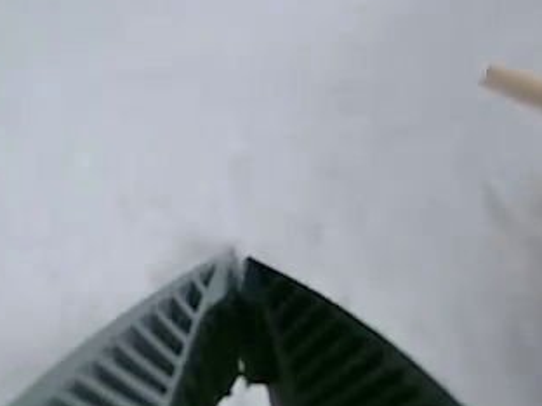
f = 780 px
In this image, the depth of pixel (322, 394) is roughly 10.5 centimeters.
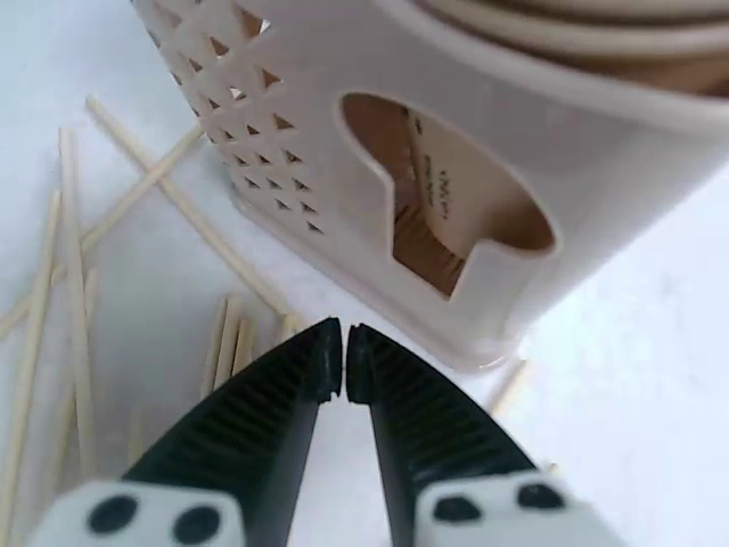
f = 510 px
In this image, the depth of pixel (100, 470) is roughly 19.5 centimeters.
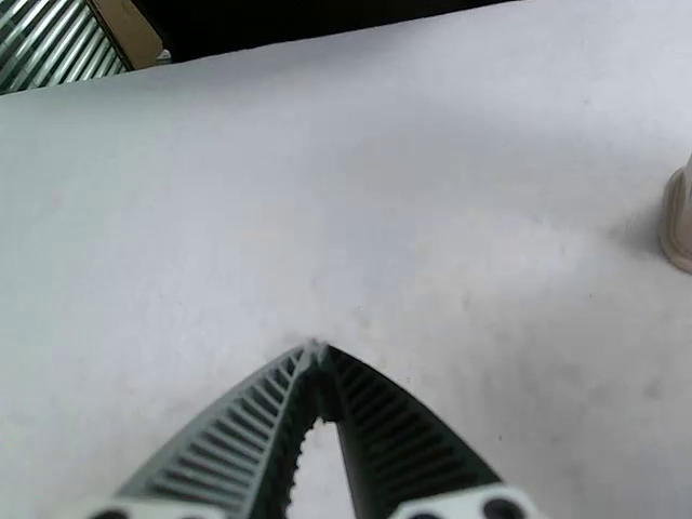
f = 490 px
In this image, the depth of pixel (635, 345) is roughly 20.2 centimeters.
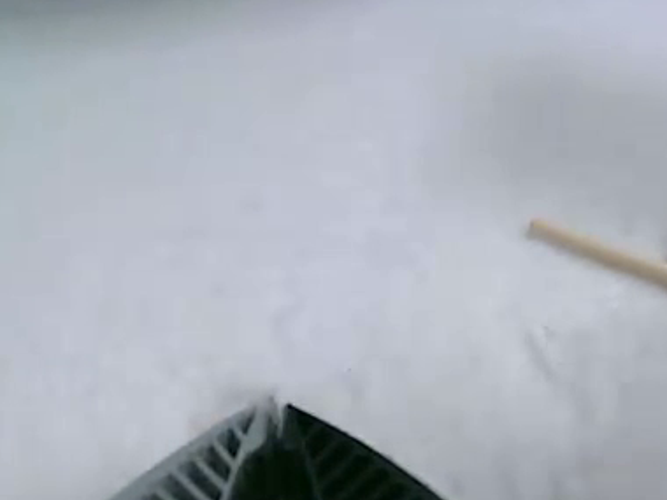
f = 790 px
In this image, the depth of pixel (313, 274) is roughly 26.6 centimeters.
